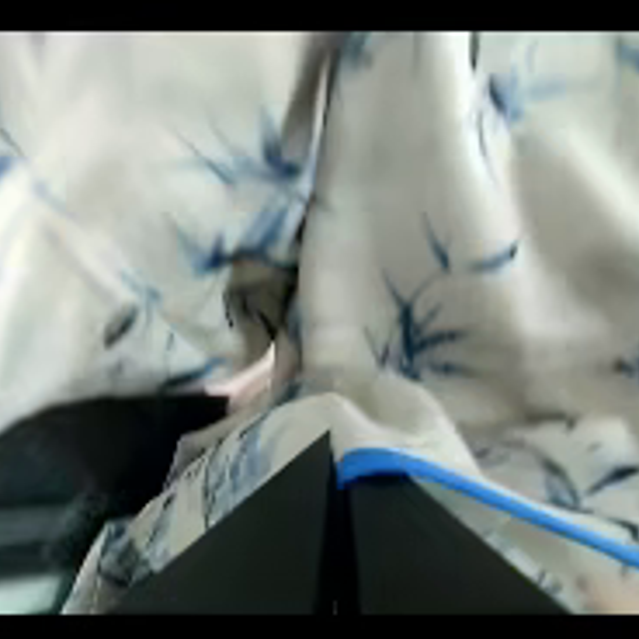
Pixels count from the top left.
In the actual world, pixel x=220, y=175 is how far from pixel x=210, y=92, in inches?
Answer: 0.8
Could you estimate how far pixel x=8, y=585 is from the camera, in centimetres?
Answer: 26.7
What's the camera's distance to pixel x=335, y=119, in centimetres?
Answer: 22.4
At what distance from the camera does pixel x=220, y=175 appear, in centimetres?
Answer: 20.2
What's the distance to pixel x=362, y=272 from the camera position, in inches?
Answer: 9.4
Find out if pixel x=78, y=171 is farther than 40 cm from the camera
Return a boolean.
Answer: false
